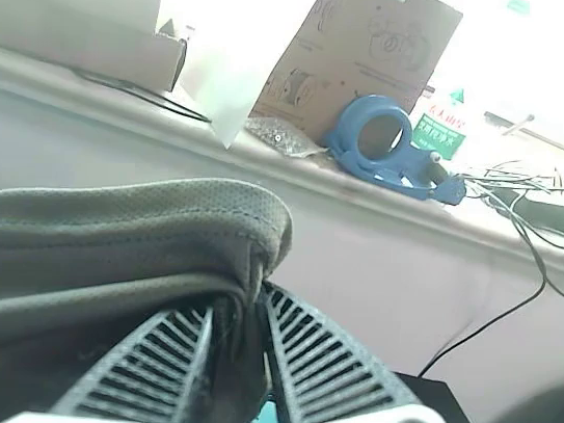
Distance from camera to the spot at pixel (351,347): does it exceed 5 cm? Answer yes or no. yes
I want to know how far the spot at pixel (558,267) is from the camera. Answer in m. around 0.546 m
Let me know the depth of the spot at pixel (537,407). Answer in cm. around 67.8 cm
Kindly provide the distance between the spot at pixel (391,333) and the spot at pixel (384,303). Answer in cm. around 5.4 cm
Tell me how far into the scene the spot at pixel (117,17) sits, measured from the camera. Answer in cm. around 38.5 cm
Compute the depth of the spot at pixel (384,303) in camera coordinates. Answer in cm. around 57.1 cm
